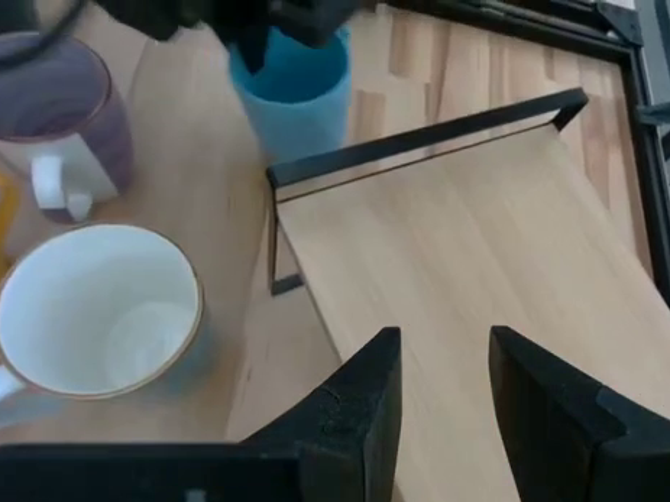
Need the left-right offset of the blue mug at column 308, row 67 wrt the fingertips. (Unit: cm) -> left by 8.9 cm
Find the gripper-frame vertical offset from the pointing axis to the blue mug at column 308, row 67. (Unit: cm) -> up by 7.2 cm
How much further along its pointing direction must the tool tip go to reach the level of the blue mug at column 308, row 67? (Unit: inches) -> around 12.2 in
